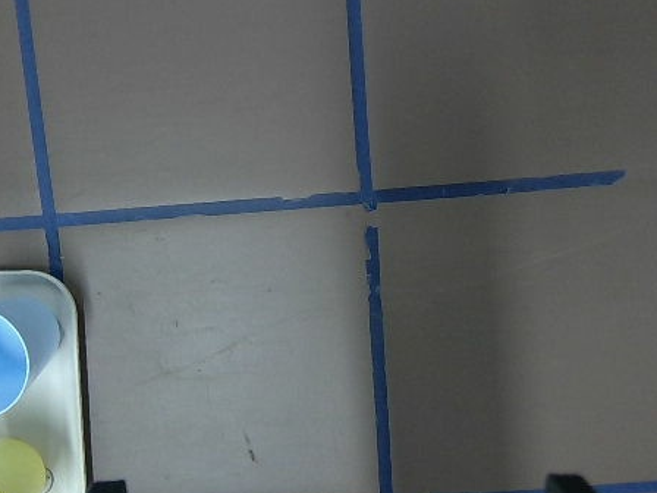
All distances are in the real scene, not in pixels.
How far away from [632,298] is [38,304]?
1.445ft

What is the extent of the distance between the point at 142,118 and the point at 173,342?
171 millimetres

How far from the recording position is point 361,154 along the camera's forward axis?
1.647ft

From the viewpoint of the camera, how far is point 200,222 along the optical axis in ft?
1.657

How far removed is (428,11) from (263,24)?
118 millimetres

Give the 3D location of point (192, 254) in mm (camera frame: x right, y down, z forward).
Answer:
(-102, 6, 508)

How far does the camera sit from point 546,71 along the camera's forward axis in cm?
49.8

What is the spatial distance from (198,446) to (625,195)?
14.62 inches

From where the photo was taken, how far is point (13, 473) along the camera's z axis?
1.547 feet

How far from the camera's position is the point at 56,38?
0.485 m

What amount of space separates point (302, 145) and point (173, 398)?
21.8cm

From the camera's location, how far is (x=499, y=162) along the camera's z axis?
50.5 cm

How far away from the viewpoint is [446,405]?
527 millimetres

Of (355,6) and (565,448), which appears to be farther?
(565,448)

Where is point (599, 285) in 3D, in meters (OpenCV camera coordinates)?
(0.199, 0.029, 0.519)

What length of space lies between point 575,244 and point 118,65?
36.1 cm

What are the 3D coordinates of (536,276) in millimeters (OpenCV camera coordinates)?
(153, 22, 517)

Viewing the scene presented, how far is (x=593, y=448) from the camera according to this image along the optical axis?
53.4 centimetres

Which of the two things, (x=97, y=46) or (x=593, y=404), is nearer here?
(x=97, y=46)

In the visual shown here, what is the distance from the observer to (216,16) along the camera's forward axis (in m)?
0.487

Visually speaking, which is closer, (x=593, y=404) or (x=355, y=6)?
(x=355, y=6)
